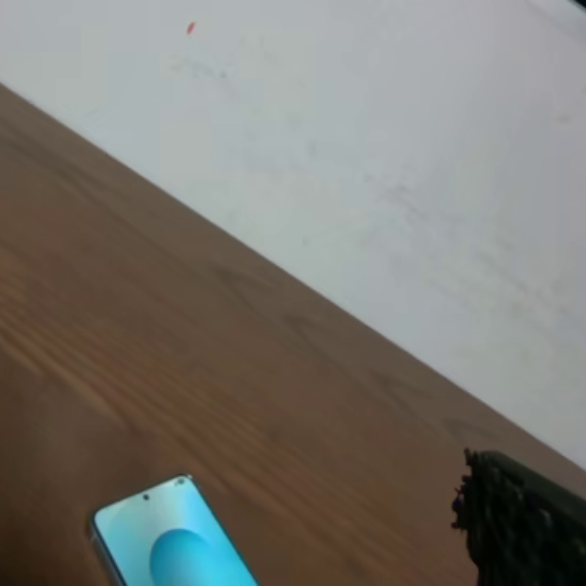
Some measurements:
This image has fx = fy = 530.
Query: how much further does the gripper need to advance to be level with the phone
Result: About 0.111 metres.
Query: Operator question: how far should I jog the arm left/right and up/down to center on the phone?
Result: Left by 0.028 metres / down by 0.150 metres.
